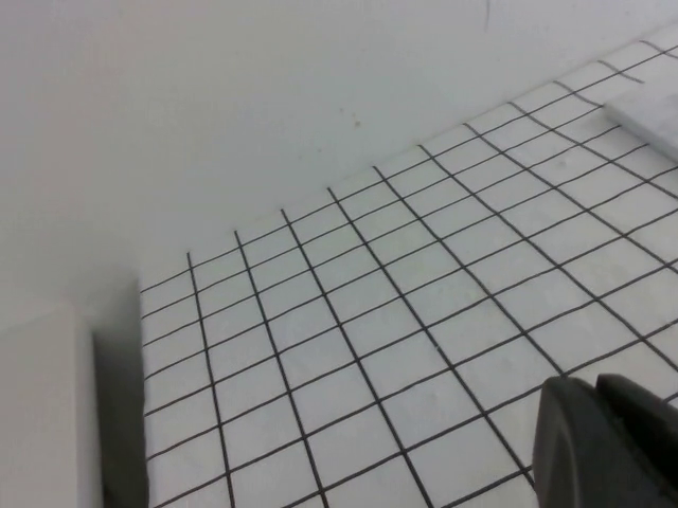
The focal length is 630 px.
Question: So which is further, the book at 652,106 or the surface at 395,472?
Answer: The book at 652,106

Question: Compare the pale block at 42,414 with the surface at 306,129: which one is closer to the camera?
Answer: The pale block at 42,414

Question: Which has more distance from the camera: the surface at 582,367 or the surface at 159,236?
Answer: The surface at 159,236

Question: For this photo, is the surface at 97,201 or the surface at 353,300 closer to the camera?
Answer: The surface at 353,300

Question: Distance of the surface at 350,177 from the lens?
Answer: 642 millimeters

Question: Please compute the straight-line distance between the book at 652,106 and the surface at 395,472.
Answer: 371 millimeters

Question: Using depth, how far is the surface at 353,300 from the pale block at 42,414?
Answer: 260 millimeters

